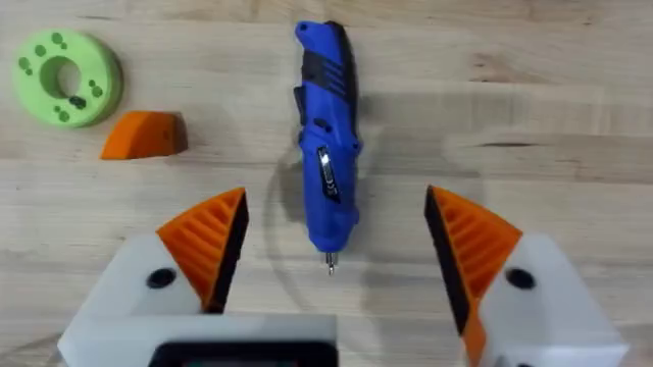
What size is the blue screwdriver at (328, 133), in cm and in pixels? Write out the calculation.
Physical size ≈ 20.0 cm
Endpoints: (320, 22), (337, 253)
Size in pixels = √((337 - 320)² + (253 - 22)²) = 232 px
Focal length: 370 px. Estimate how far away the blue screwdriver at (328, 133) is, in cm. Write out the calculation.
Distance from the camera = focal length · physical size / size in pixels = 370 · 20.0 / 232 = 31.9 cm
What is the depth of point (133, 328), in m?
0.10
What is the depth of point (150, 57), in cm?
35.2
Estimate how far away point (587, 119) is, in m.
0.35
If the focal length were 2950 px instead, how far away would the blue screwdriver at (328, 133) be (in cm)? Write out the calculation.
Distance from the camera = focal length · physical size / size in pixels = 2950 · 20.0 / 232 = 254.3 cm
